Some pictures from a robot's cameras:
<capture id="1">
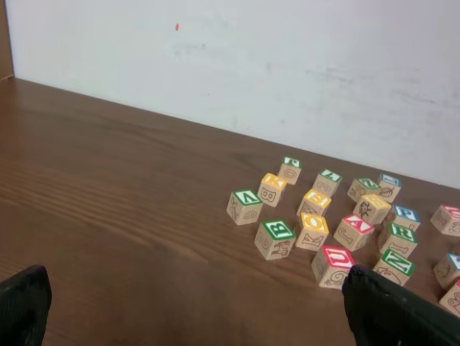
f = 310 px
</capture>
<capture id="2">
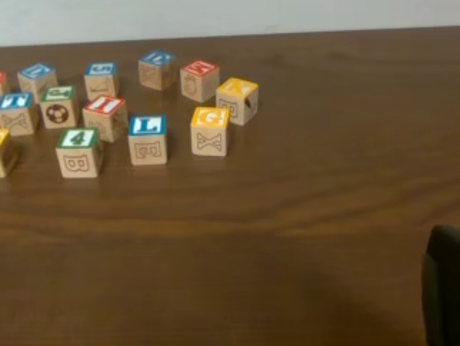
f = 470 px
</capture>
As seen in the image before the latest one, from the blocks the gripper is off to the left.
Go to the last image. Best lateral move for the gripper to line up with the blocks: left.
